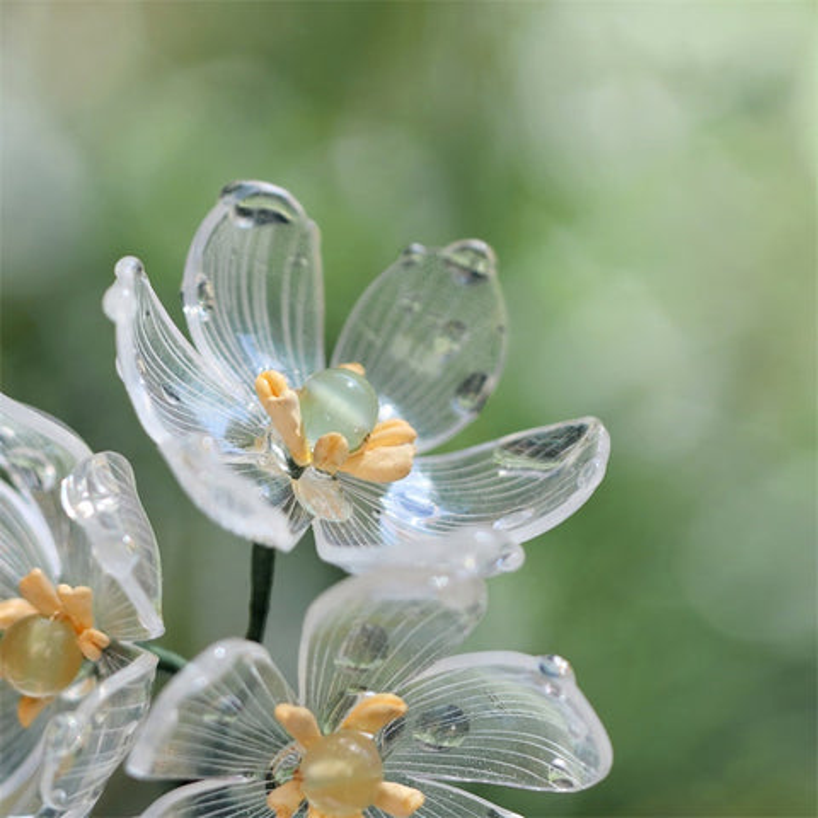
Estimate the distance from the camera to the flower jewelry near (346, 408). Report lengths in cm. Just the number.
13.0
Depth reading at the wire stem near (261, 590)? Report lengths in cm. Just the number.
12.3
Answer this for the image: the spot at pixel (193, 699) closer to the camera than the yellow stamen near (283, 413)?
Yes.
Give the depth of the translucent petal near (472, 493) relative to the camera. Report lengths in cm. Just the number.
13.5
